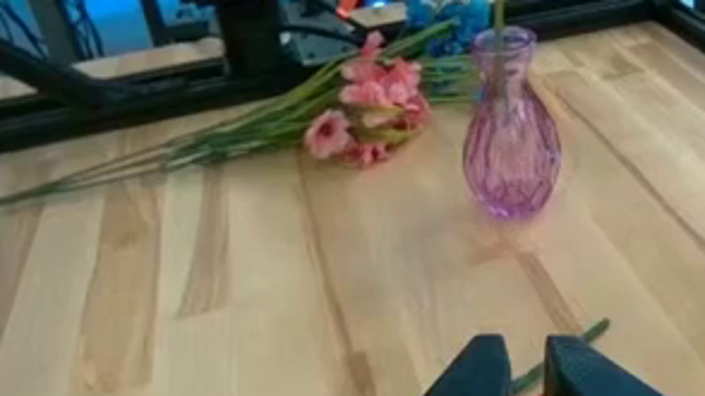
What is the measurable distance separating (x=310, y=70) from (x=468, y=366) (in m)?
0.617

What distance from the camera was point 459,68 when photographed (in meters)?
0.629

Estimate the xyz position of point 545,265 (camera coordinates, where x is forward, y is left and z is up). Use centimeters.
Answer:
(43.4, -11.1, -3.8)

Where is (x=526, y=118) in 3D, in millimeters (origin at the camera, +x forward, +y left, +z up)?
(447, -102, 46)

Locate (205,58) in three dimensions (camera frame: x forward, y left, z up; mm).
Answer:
(754, 131, 127)

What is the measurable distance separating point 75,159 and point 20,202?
63 millimetres

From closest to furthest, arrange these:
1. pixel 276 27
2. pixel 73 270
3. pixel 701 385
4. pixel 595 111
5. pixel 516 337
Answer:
pixel 701 385, pixel 516 337, pixel 73 270, pixel 595 111, pixel 276 27

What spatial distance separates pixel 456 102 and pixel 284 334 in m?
0.283

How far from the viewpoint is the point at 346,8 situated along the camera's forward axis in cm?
70.6

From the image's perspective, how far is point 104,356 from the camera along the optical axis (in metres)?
0.441

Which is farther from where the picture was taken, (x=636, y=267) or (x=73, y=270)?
(x=73, y=270)

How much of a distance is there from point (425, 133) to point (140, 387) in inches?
11.20

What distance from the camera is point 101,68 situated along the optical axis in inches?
32.30

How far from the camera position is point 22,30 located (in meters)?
1.761

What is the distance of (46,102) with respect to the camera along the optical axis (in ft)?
2.382

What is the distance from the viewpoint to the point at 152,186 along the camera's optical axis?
59.8 cm

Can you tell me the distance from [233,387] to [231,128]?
0.883 ft

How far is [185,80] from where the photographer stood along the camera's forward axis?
2.376 feet

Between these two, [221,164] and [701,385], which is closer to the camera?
[701,385]

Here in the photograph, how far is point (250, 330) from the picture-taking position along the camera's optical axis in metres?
0.437

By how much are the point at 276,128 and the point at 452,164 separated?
143mm

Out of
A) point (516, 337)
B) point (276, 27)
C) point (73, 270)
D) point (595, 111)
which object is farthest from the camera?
point (276, 27)
